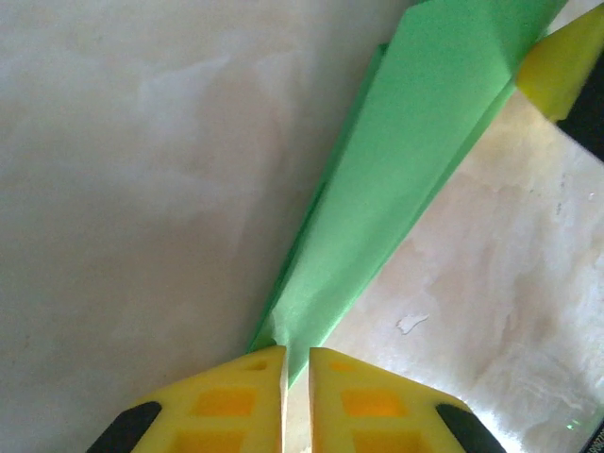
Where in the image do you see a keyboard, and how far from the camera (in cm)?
Not in the image.
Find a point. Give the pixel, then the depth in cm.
x=284, y=330, 9.6cm
